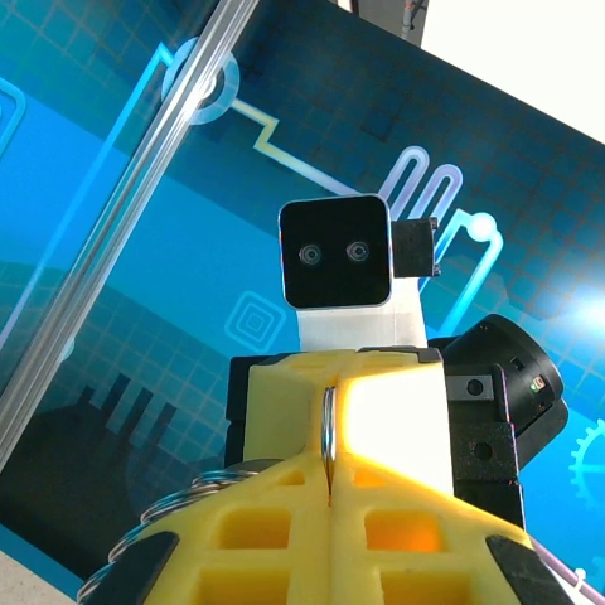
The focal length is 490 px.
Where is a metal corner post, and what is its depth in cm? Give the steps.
Location: (90, 271)
Edge pixels: (84, 246), (113, 263)
Size in pixels = √((113 - 84)² + (263 - 246)²) = 34 px
Actual size ≈ 4.7 cm
Distance = focal length · actual size / size in pixels = 490 · 4.7 / 34 = 67.7 cm
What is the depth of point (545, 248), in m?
0.670
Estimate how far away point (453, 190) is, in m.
0.683
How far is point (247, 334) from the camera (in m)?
0.720
